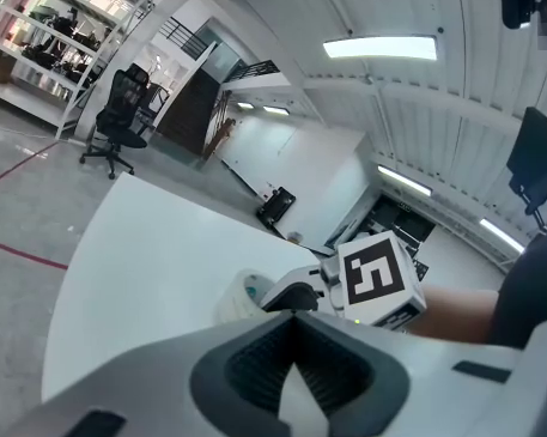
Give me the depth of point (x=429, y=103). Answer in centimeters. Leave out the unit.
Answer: 134.2
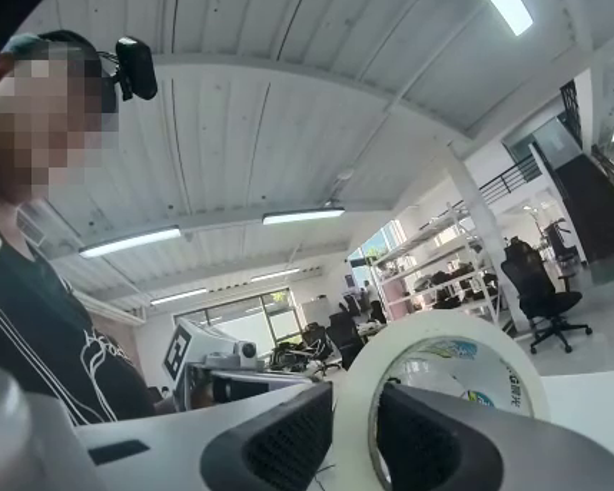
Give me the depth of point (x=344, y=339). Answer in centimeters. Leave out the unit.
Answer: 266.3
